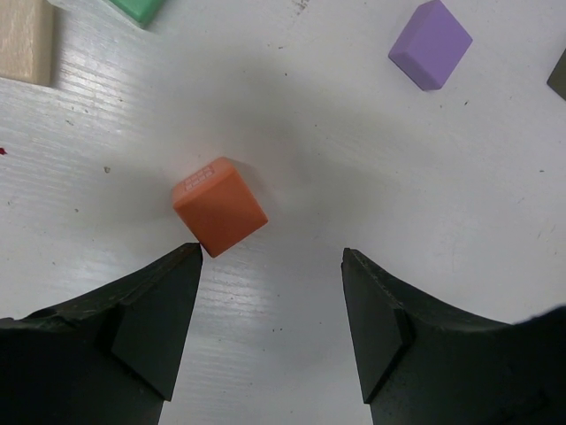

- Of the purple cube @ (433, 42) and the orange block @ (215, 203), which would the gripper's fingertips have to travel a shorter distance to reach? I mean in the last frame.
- the orange block
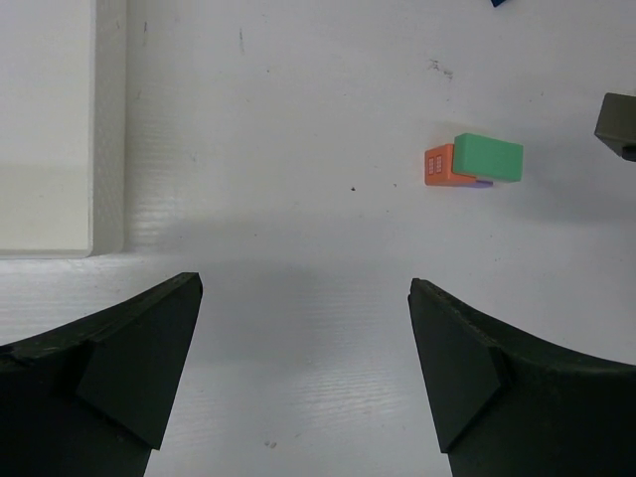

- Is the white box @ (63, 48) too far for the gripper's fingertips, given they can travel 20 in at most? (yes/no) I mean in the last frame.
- no
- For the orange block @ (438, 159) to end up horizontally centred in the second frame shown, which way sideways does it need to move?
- left
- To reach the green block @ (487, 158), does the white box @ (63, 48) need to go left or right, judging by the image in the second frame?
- right
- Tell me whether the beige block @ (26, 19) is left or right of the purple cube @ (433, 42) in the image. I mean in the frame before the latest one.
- left
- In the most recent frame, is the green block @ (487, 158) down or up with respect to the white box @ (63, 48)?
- down
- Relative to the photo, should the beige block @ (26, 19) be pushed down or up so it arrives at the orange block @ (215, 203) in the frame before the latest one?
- down
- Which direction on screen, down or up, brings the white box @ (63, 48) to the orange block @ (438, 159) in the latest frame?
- down
